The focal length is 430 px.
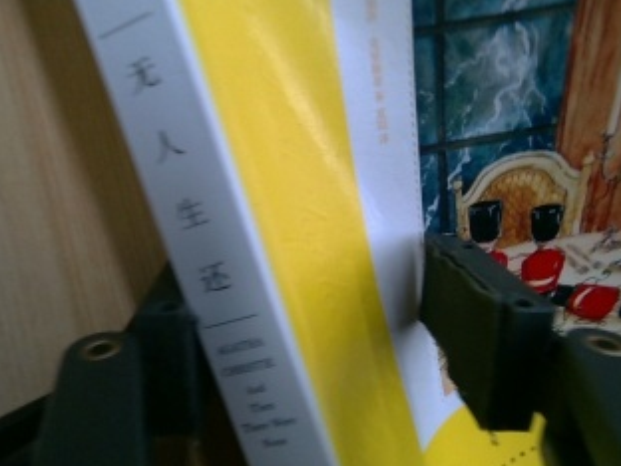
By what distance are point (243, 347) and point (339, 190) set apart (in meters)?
0.040

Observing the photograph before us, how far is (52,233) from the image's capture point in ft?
0.308

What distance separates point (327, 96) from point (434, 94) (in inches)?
2.54

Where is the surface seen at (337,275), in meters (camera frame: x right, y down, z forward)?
(0.006, 0.009, 0.092)

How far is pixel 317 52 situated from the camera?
0.094m

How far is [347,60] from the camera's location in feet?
0.330

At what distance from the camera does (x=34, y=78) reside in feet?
0.329

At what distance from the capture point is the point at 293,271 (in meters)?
0.083

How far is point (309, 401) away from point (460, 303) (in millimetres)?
35

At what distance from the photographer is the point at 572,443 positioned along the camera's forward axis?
6.6cm

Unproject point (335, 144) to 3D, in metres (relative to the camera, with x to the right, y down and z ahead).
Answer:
(0.005, -0.019, 0.096)

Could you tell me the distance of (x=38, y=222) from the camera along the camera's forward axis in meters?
0.092

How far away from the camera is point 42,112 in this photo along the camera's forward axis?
9.9 cm

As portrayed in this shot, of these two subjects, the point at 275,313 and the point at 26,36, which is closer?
the point at 275,313

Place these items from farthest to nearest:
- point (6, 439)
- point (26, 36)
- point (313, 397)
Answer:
point (26, 36) → point (313, 397) → point (6, 439)

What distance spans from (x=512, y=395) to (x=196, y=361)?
2.14 inches

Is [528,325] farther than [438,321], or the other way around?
[438,321]

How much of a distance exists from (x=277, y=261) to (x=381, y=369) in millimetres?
42

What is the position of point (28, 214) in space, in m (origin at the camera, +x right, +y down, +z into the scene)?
(-0.062, -0.004, 0.091)

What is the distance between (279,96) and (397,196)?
47 millimetres

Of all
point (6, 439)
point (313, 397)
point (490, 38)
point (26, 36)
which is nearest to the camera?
point (6, 439)

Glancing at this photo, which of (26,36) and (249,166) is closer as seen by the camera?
(249,166)

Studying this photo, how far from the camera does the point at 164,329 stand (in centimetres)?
7.0
